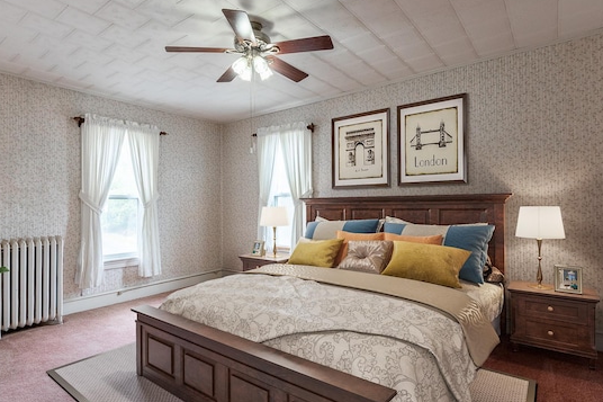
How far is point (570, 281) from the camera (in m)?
2.902
